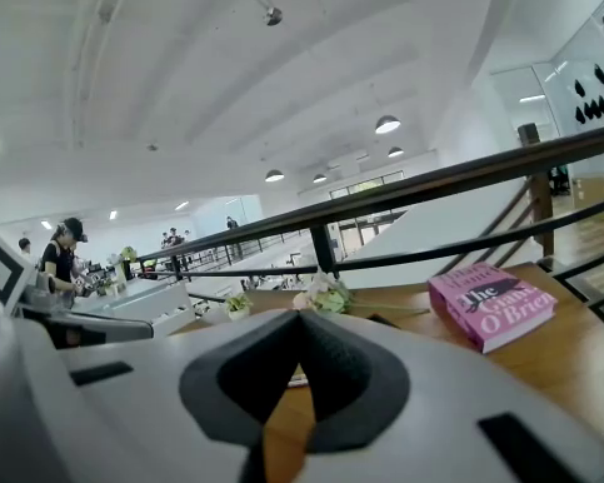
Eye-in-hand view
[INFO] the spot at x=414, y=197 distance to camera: 0.482 meters
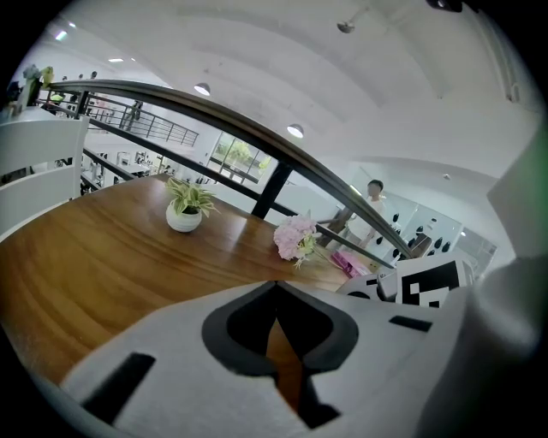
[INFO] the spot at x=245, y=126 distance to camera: 0.374 meters
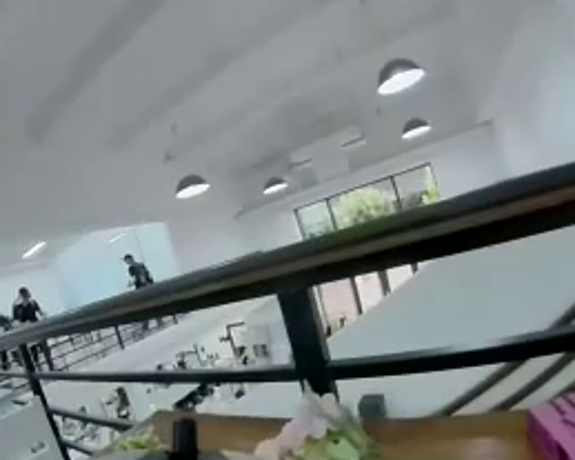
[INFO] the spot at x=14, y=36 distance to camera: 2.235 meters
